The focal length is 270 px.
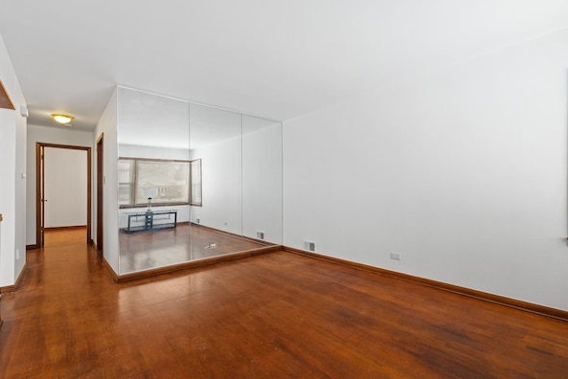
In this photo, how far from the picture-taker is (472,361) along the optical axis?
190cm

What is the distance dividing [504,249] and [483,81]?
5.91 ft

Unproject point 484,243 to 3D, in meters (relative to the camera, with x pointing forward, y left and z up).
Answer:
(2.94, -2.17, -0.59)

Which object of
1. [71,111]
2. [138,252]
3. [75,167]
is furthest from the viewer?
[75,167]

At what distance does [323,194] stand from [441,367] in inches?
120

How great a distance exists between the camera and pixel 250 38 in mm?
2509

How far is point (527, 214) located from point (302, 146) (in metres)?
3.29

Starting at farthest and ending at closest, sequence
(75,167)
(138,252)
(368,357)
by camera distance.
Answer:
1. (75,167)
2. (138,252)
3. (368,357)

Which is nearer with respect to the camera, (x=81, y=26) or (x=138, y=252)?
(x=81, y=26)

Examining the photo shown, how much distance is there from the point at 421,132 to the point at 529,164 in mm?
1116

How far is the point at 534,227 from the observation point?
266 centimetres

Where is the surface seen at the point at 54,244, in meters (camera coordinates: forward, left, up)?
(5.75, 5.11, -1.23)

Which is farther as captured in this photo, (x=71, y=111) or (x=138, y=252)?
(x=71, y=111)

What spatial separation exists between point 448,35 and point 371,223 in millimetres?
2414

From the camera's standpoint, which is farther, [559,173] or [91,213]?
[91,213]

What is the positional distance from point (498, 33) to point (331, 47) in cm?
153

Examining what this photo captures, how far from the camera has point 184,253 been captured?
4.09 meters

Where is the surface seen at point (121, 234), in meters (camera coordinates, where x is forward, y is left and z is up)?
(3.47, 2.17, -0.59)

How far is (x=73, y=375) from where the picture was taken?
5.49ft

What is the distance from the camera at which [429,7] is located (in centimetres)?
214

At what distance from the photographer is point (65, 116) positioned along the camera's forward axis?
4695 millimetres

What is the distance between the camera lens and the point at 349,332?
88.7 inches

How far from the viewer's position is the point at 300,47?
8.78 feet
